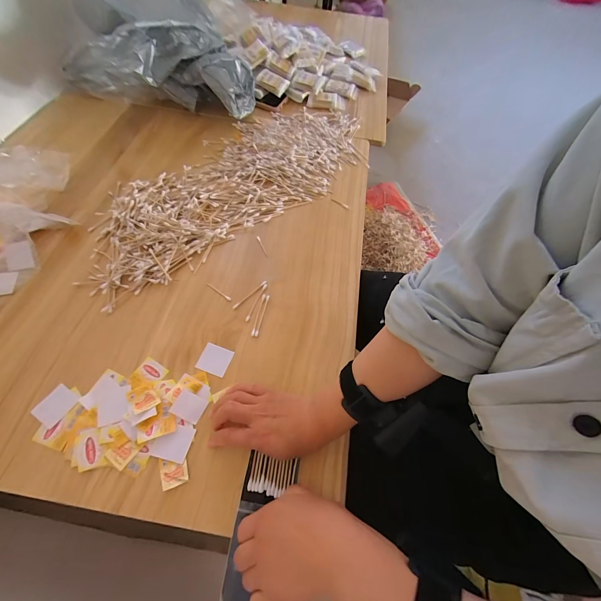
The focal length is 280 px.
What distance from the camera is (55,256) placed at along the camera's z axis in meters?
0.473

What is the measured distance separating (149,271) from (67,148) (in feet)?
1.961

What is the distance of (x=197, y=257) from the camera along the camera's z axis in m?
0.484

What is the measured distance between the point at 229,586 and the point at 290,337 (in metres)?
0.279

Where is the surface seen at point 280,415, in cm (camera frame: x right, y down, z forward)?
(-2.3, 13.3, 32.6)

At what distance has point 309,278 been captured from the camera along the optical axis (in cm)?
48.0

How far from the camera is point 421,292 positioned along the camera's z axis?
0.783 feet

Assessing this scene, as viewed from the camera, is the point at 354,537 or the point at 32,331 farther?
the point at 32,331

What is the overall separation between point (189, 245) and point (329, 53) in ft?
2.524

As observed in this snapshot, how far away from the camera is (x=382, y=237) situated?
3.694 feet

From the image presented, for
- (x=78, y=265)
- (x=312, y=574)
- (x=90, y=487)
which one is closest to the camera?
(x=312, y=574)

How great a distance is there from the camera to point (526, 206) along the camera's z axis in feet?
0.612

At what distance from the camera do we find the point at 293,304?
456 millimetres

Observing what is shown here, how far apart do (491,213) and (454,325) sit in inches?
3.42

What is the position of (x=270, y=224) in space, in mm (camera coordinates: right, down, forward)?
(-57, -146, 536)

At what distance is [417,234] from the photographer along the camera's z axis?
3.966 feet

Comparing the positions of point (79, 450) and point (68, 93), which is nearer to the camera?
point (79, 450)

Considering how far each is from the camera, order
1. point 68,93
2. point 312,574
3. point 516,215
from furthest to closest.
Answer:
point 68,93 → point 312,574 → point 516,215

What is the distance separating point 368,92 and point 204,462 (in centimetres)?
97.5

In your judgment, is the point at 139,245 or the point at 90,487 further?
the point at 139,245

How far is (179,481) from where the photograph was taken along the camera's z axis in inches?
12.76

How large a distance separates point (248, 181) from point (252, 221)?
0.359ft

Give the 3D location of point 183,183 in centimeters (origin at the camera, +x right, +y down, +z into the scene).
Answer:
(-23.8, -23.6, 57.0)
